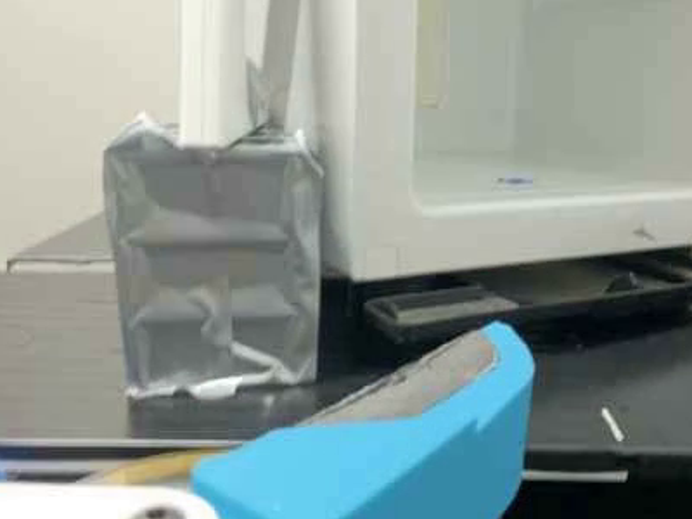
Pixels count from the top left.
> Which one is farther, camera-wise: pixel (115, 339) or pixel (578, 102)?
That would be pixel (578, 102).
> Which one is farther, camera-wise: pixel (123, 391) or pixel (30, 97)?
That would be pixel (30, 97).
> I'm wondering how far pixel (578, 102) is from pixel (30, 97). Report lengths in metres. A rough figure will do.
Around 0.54 meters.
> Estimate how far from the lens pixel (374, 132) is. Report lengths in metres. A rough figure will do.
Roughly 0.37 meters.
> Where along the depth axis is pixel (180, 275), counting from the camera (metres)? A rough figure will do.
About 0.34 meters.
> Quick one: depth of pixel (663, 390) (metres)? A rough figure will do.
It's roughly 0.35 meters from the lens.
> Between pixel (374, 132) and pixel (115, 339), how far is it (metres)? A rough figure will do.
Just about 0.18 meters.
